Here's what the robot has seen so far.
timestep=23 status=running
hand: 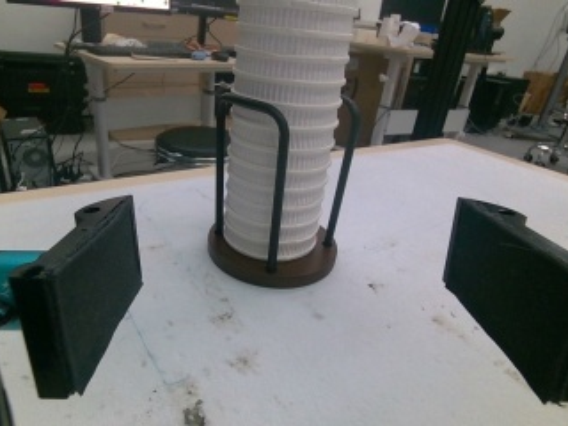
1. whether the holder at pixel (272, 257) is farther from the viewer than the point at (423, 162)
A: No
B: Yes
A
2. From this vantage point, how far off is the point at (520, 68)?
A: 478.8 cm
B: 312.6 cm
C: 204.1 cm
A
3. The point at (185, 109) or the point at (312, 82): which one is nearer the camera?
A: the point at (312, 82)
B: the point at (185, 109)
A
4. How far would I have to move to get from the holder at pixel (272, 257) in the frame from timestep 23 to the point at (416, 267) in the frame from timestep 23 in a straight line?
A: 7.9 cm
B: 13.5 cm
B
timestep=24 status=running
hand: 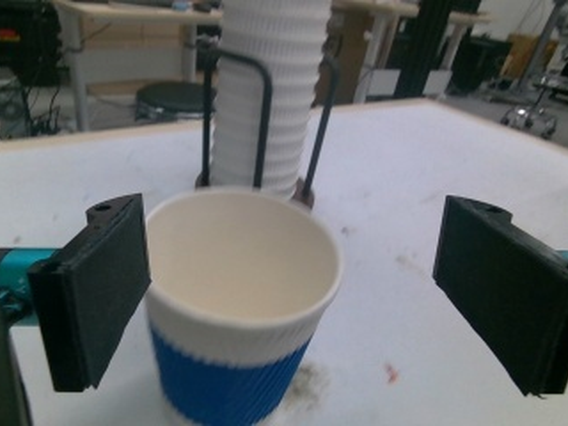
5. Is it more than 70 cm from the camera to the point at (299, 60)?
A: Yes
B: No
B
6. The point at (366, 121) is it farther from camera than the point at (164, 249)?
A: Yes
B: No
A
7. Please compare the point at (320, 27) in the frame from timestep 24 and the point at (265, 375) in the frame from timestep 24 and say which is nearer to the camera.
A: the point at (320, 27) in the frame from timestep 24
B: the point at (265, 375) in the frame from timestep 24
B
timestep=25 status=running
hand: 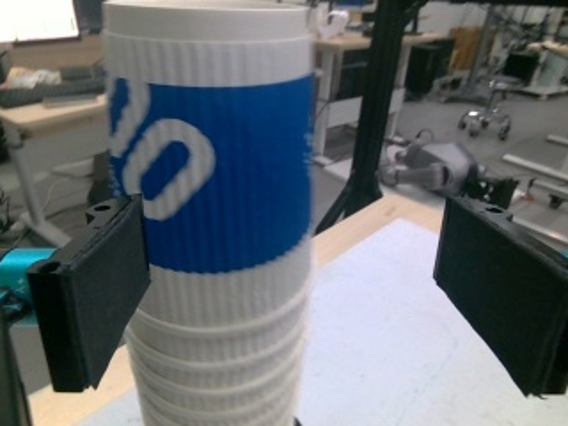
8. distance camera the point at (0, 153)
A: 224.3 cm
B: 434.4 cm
A
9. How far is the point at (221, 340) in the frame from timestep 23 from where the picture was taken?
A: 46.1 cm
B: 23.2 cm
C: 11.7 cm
B
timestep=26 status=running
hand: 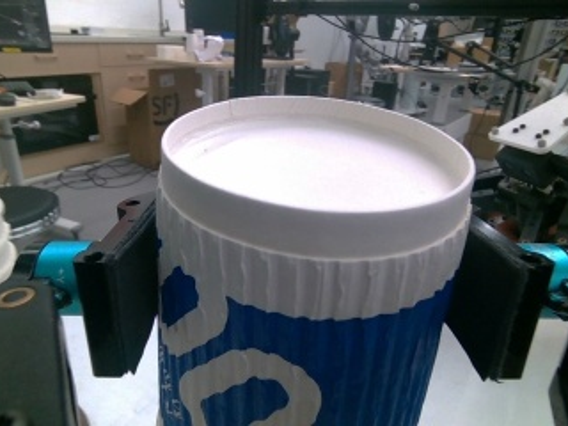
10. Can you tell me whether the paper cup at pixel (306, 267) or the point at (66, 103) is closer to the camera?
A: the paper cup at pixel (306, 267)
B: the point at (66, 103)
A
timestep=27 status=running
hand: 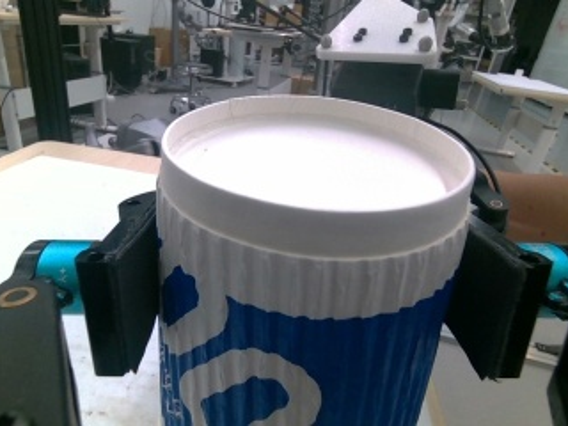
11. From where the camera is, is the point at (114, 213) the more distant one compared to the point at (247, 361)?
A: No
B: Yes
B
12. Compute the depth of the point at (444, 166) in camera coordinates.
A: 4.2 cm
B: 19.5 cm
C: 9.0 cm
C
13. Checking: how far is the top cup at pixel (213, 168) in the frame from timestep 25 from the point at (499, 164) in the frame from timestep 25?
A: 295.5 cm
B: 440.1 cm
A
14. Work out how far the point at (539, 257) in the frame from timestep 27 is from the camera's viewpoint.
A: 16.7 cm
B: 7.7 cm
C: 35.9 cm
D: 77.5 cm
B
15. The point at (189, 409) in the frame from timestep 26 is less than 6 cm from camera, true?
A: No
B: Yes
A
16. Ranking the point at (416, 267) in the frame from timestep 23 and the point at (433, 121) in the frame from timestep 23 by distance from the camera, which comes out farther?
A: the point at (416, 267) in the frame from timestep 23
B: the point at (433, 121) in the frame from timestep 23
B
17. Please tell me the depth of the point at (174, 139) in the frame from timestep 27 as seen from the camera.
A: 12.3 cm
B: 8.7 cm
B
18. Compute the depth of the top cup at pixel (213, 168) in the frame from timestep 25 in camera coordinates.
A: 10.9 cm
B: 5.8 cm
A
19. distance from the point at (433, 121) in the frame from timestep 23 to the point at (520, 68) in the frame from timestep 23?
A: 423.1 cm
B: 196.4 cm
A
